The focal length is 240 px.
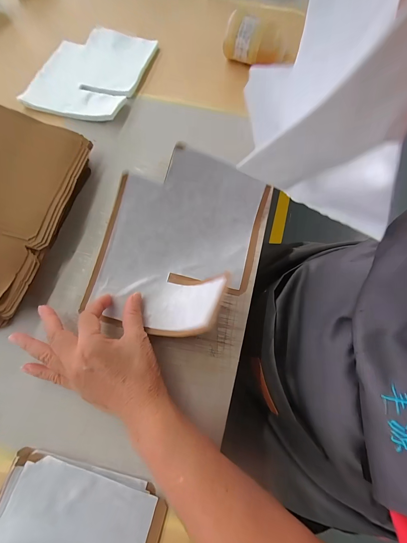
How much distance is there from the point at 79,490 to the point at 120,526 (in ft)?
0.157

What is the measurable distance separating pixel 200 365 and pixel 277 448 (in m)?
0.154

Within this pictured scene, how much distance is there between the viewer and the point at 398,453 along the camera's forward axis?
0.150 metres

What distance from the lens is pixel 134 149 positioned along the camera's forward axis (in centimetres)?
39.0

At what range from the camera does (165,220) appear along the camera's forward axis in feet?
1.046

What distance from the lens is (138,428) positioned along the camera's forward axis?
0.671ft

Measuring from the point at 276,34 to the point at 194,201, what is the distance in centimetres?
35.9

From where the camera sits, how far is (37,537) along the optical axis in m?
0.213

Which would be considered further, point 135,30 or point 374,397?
point 135,30

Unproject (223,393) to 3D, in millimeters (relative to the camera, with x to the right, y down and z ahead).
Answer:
(22, 130, 258)

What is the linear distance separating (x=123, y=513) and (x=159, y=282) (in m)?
0.222

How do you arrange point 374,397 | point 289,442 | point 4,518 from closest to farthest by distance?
point 374,397
point 4,518
point 289,442

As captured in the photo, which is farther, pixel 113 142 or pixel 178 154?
pixel 113 142

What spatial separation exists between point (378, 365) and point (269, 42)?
53.3 centimetres

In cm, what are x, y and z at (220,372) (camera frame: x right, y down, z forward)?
(1.9, 11.2, 26.8)

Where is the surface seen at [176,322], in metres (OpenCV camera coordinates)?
(-0.029, 0.056, 0.266)

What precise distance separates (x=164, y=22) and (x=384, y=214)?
0.810 metres

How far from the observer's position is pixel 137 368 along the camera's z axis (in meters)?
0.226

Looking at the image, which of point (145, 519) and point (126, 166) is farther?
point (126, 166)

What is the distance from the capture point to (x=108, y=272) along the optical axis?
30.3cm

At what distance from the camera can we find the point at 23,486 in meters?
0.224

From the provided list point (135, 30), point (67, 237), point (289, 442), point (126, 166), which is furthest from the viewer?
point (135, 30)

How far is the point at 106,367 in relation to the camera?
0.217 metres
